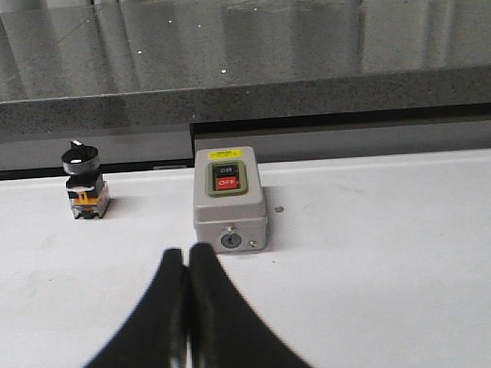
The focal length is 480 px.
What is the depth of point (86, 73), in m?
0.58
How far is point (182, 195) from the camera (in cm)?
48.8
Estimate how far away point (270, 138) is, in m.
0.52
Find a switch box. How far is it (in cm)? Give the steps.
Location: (229, 198)
Endpoints: (194, 202), (263, 197)
Size in the image = √((263 - 194)² + (202 - 197)²) = 69 px
Real size ≈ 5.5 cm
Depth = focal length · real size / size in the image = 480 · 5.5 / 69 = 38.3 cm
